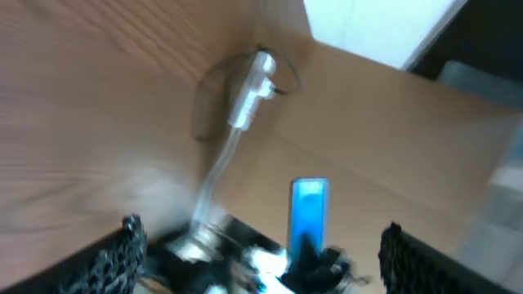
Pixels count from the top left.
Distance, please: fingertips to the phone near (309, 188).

~14.3 in

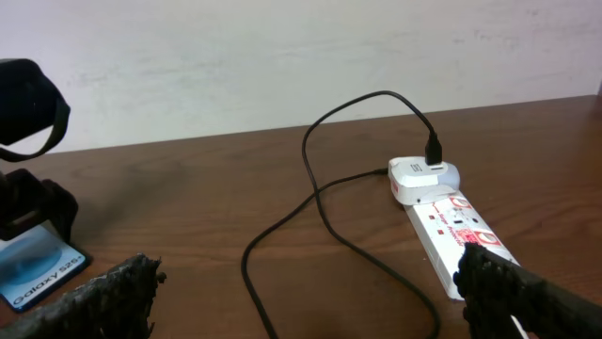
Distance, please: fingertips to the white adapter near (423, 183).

~10.3 in

